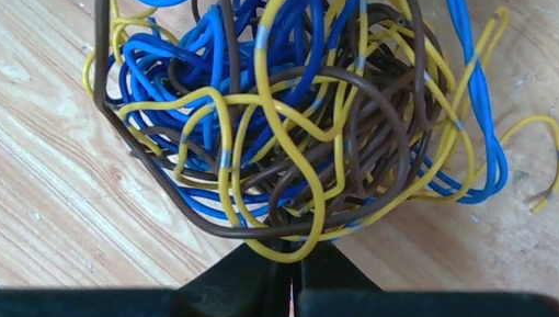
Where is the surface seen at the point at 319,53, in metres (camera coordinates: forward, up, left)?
(0.100, 0.023, -0.009)

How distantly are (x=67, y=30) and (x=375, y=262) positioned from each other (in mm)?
140

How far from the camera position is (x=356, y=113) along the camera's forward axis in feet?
0.336

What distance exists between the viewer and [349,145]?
0.338ft

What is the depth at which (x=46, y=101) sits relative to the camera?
18.6cm

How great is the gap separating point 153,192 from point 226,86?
0.271 feet

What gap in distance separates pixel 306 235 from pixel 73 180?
4.62 inches

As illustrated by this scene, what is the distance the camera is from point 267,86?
0.096 meters

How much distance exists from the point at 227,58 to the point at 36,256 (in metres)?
0.139

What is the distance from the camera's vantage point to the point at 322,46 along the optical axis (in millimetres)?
99

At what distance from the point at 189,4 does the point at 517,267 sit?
135mm

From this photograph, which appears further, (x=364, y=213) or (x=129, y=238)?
(x=129, y=238)

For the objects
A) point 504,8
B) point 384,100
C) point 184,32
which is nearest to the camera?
point 384,100

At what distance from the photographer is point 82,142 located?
183 millimetres

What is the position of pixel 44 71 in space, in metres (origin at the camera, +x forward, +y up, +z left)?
(0.186, 0.033, 0.089)

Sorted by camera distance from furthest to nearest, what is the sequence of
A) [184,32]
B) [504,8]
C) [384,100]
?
[184,32], [504,8], [384,100]

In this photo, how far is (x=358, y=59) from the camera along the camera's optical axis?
0.106 meters

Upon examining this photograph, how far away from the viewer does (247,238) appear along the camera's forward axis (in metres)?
0.105

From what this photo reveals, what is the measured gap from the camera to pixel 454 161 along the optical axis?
5.38 inches

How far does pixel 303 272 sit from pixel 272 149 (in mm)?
31

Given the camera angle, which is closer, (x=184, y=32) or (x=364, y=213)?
(x=364, y=213)

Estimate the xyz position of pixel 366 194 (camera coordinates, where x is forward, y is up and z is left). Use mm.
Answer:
(110, -8, -21)

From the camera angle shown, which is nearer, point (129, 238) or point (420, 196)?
point (420, 196)
